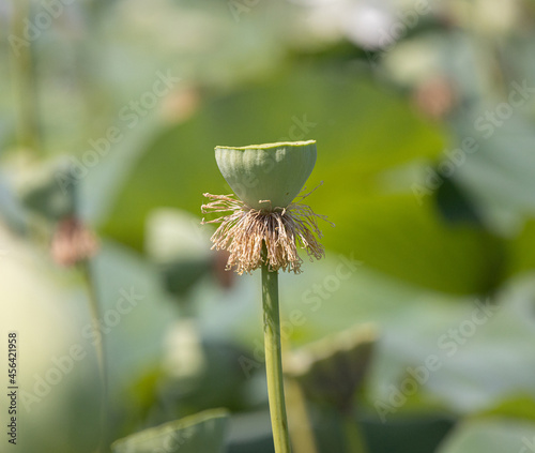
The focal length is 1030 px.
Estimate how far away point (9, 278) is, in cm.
111.0
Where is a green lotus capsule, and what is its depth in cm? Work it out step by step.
Pixel: (268, 171)
Edge pixels: (223, 175), (312, 167)
Apparent size = √((312 - 223)² + (175 - 167)²) = 89 px
Actual size ≈ 6.7 cm
Distance = focal length × actual size / apparent size = 1030 × 6.7 / 89 = 77.5 cm
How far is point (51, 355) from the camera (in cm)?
107.0
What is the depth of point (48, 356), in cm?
106.9
